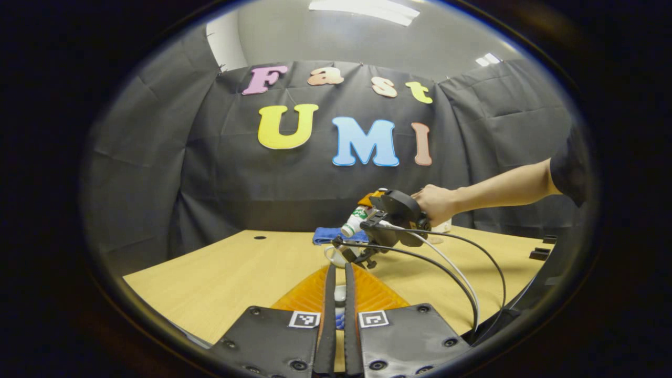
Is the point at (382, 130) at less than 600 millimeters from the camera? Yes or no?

No.

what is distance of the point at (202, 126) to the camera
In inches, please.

28.7 inches.

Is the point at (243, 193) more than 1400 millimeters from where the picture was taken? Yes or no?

No.

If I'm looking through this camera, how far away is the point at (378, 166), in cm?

86.1 centimeters.

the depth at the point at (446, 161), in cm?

90.7 centimeters.

